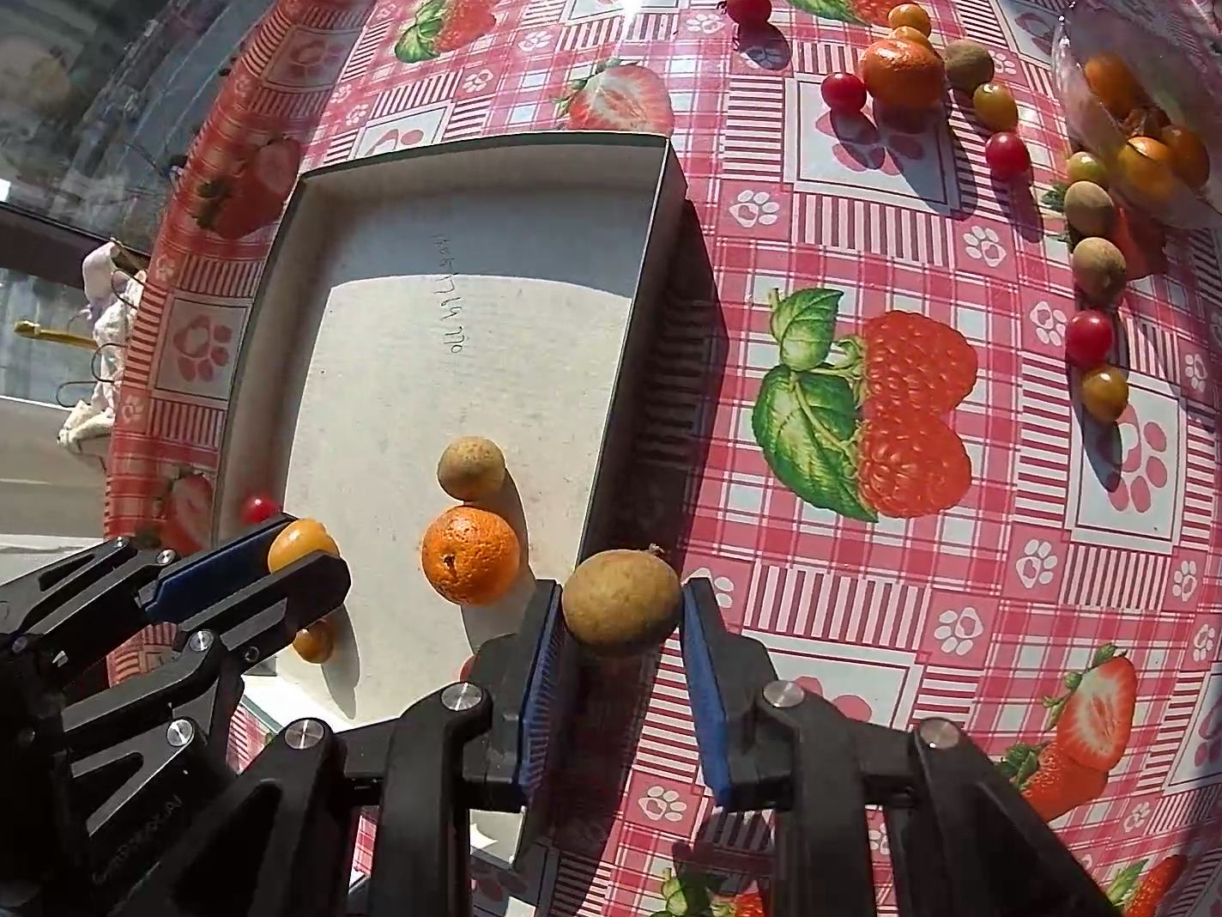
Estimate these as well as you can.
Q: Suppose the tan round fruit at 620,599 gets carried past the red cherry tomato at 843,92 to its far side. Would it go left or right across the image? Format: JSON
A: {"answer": "right"}
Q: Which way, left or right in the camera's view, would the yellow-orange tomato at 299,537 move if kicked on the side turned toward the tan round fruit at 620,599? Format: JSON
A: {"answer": "left"}
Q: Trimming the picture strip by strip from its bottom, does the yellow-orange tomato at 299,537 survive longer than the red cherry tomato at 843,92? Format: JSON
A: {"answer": "no"}
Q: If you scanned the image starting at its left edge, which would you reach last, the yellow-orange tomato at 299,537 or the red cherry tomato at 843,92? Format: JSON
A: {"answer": "the red cherry tomato"}
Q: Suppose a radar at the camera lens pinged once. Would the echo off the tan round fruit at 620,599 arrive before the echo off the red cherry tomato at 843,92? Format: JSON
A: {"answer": "yes"}
